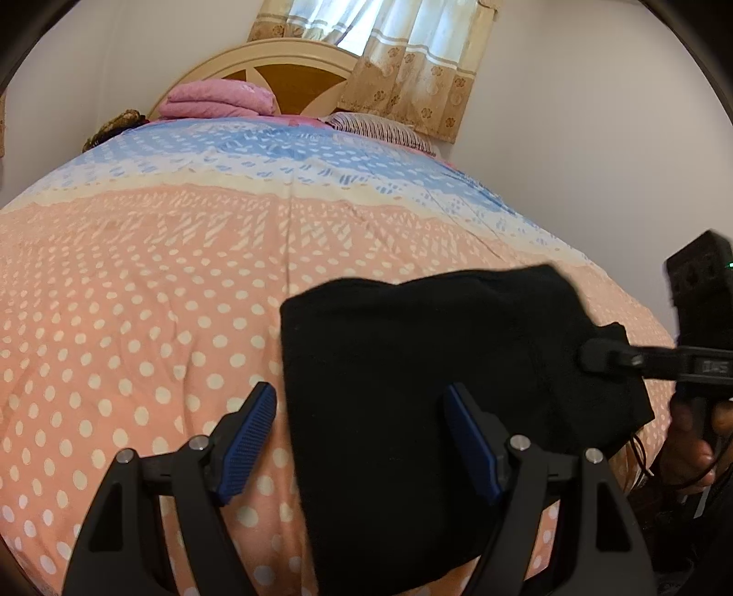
[request] checking depth order, the surface at (504,243) or the surface at (330,495) nearer the camera?
A) the surface at (330,495)
B) the surface at (504,243)
[reply] A) the surface at (330,495)
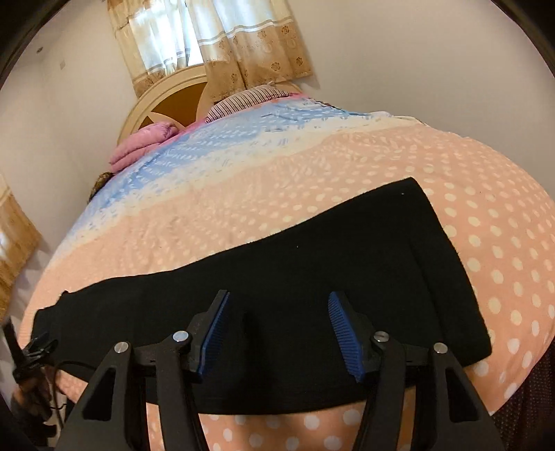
[request] checking depth order, the surface at (160,228) or the surface at (258,261) nearer the camera?
A) the surface at (160,228)
B) the surface at (258,261)
[reply] B) the surface at (258,261)
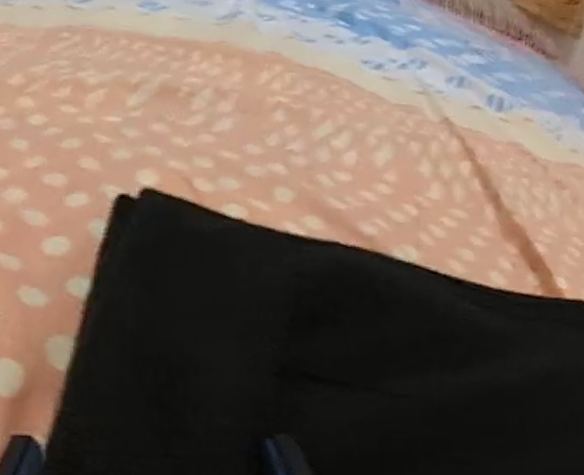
[request] checking depth order, the surface at (137,342) or the surface at (524,127) nearer the camera?
A) the surface at (524,127)
B) the surface at (137,342)
[reply] B) the surface at (137,342)
